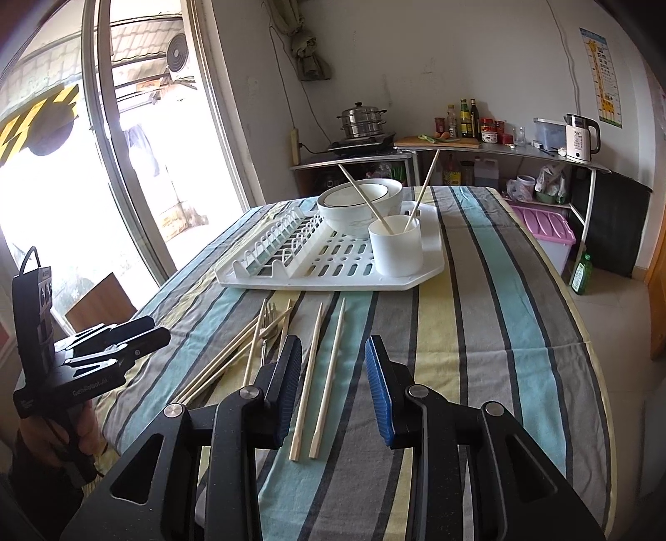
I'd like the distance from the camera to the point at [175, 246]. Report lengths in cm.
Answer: 302.2 cm
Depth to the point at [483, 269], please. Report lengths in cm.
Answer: 31.6 cm
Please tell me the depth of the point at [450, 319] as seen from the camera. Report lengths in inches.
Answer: 10.3 in
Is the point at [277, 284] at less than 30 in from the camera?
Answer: yes
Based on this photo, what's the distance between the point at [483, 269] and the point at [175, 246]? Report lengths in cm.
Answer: 360.4 cm
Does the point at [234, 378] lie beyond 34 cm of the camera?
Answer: no
